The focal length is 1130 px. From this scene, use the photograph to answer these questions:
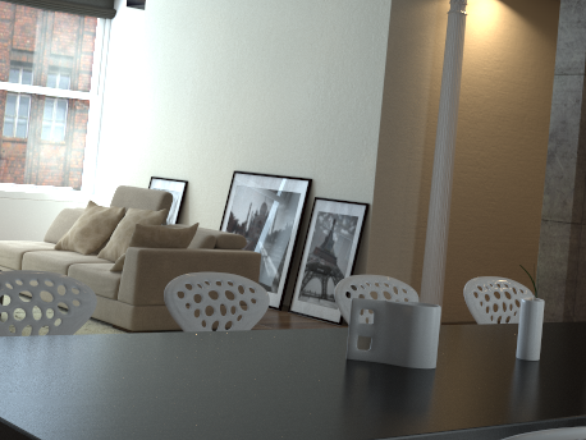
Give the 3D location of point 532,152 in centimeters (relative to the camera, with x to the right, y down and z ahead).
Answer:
(220, -61, 1027)

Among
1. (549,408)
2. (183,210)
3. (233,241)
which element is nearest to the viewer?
(549,408)

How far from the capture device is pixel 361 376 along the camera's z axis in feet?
9.36

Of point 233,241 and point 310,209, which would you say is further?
point 310,209

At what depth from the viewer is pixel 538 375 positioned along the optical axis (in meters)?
3.08

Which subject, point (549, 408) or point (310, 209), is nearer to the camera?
point (549, 408)

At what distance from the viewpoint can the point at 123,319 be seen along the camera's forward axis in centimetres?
779

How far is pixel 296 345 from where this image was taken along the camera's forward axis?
3.25 metres

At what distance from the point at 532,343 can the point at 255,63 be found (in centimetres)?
755

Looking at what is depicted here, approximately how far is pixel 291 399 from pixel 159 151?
31.3 ft

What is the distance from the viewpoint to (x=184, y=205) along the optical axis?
11.4 m

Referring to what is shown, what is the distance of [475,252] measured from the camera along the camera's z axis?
32.6ft

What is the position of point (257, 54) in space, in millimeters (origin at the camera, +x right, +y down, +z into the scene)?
(-327, -1544, 10547)

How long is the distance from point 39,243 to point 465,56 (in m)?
3.93

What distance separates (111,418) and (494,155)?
810 cm

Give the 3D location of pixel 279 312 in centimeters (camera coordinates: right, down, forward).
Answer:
(-11, 77, 960)

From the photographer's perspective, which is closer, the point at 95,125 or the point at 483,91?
the point at 483,91

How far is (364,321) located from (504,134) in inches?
235

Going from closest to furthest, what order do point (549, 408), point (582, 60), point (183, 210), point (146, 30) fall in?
point (549, 408) < point (582, 60) < point (183, 210) < point (146, 30)

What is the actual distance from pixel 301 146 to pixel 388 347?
6950 mm

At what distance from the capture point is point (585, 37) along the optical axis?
748cm

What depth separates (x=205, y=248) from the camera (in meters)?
8.21

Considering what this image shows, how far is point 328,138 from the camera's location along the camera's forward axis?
31.7ft
